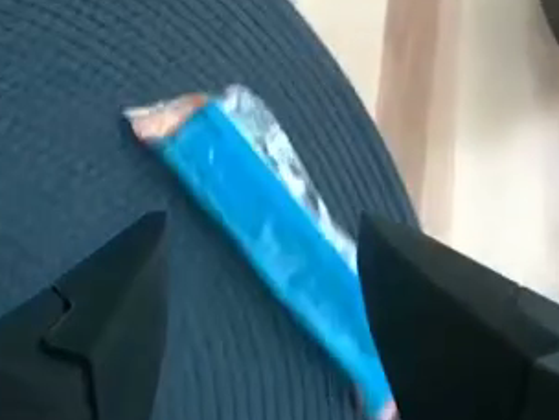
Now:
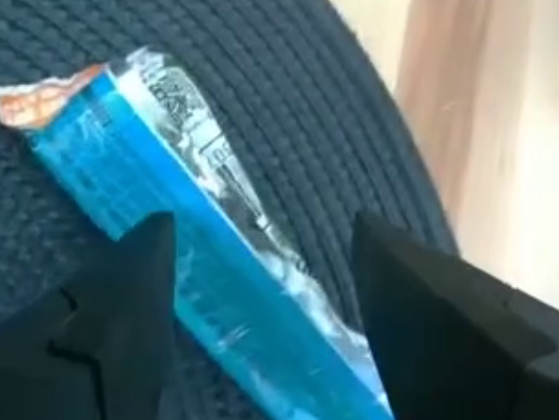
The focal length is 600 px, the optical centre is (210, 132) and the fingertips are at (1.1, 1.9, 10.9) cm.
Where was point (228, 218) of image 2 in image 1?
[297, 199]
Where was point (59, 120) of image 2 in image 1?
[180, 131]
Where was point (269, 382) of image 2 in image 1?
[313, 309]
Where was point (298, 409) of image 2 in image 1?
[339, 332]
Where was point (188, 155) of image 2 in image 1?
[271, 157]
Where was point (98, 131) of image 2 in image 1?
[208, 139]
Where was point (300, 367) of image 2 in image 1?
[335, 298]
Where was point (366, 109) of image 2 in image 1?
[360, 131]
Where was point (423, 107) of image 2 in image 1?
[394, 133]
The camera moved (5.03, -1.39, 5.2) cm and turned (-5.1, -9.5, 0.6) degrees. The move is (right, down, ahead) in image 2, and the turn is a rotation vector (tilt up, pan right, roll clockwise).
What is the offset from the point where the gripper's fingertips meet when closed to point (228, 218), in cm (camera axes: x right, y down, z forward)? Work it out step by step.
Same point in image 1: (297, 199)
Lens distortion: small
Corrected for the turn = (297, 199) rotated by (5.1, 9.5, -0.6) degrees = (402, 145)
Parallax in x = 402 − 228 = 174 px
Pixels from centre = 402 − 210 = 192 px
Depth = (focal length × move right − pixels from centre × move ahead) / parallax = (600 × 5.03 − 192 × 5.2) / 174 = (3018 − 998.4) / 174 = 2019.6 / 174 = 11.6 cm
Right of the camera = (x − centre x) × depth / focal length = (228 − 210) × 11.6 / 600 = 0.3 cm
Down from the camera = (y − centre y) × depth / focal length = (218 − 132) × 11.6 / 600 = 1.7 cm
Offset = (right, down, depth) − fingertips = (0.3, 1.7, 11.6) − (1.1, 1.9, 10.9) = (-0.8, -0.2, 0.7) cm
Between the fingers? maybe
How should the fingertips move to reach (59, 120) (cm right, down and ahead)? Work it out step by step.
Same point in image 1: (180, 131)
Lens distortion: small
Corrected for the turn = (180, 131) rotated by (5.1, 9.5, -0.6) degrees = (280, 77)
Parallax in x = 280 − 59 = 221 px
Pixels from centre = 280 − 210 = 70 px
Depth = (focal length × move right − pixels from centre × move ahead) / parallax = (600 × 5.03 − 70 × 5.2) / 221 = (3018 − 364) / 221 = 2654 / 221 = 12.0 cm
Right of the camera = (x − centre x) × depth / focal length = (59 − 210) × 12.0 / 600 = -3.0 cm
Down from the camera = (y − centre y) × depth / focal length = (120 − 132) × 12.0 / 600 = -0.2 cm
Offset = (right, down, depth) − fingertips = (-3.0, -0.2, 12.0) − (1.1, 1.9, 10.9) = (-4.1, -2.1, 1.1) cm
Between the fingers? no
